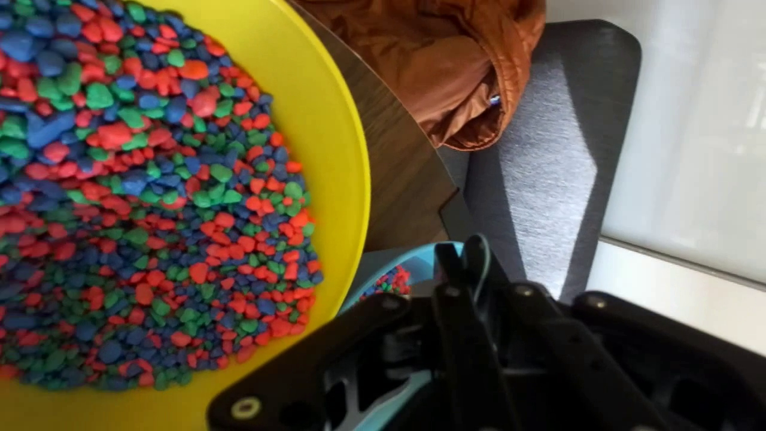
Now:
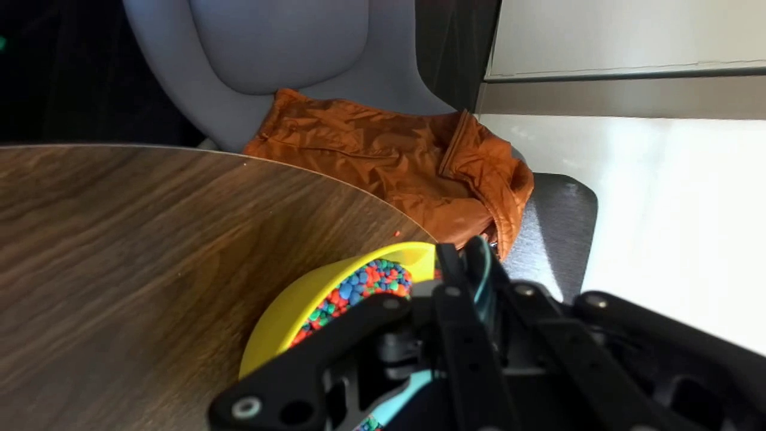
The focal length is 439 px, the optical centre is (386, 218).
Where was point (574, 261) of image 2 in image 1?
[610, 126]
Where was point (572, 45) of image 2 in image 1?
out of view
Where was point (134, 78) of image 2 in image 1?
out of view
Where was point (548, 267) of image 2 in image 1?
[579, 135]
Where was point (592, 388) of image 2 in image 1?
on the gripper
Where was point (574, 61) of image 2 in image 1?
out of view
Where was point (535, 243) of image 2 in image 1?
[563, 108]
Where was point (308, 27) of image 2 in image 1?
out of view
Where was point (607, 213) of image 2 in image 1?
[653, 65]
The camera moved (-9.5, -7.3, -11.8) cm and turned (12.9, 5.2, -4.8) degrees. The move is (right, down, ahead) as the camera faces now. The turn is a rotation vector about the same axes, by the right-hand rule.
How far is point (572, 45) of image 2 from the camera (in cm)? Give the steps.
In image 1: out of view, so can't triangulate
Depth by eye ≈ 189.7 cm
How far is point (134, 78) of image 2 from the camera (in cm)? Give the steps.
In image 1: out of view, so can't triangulate
Depth by eye ≈ 108.7 cm
